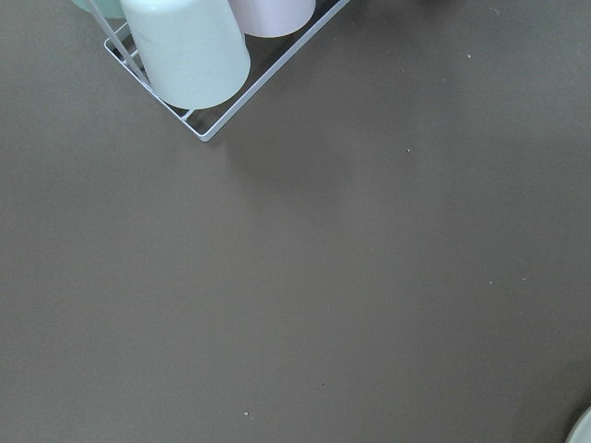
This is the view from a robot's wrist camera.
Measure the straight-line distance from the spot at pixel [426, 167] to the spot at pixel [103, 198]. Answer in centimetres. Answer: That's roughly 29 cm.
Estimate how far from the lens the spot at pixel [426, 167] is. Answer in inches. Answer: It's about 15 in away.
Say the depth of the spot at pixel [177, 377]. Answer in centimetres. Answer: That's 37 cm.
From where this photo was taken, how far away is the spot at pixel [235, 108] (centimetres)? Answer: Maybe 39 cm.
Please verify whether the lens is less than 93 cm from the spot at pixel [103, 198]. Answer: yes
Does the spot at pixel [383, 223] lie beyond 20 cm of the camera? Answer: yes
